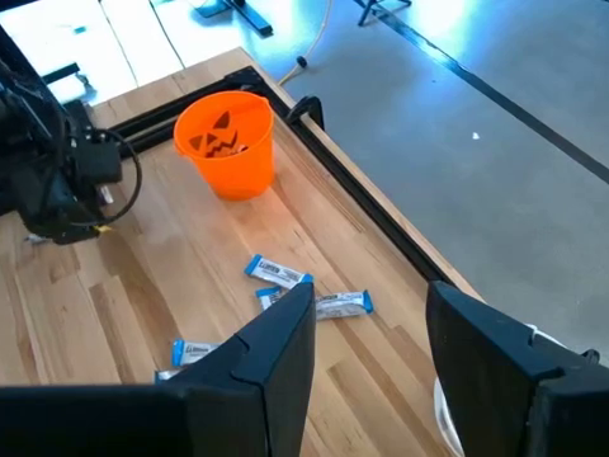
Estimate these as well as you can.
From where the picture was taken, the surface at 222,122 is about 69.3cm away.
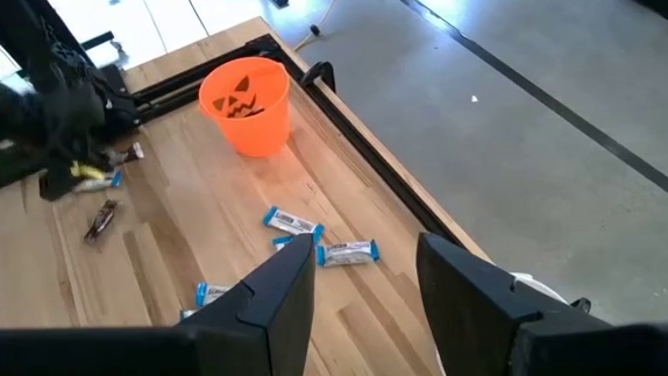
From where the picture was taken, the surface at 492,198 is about 158.8cm away.
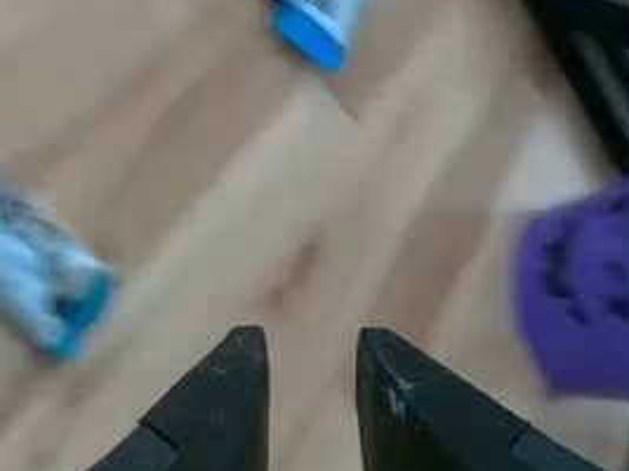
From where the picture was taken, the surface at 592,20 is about 51.1cm away.
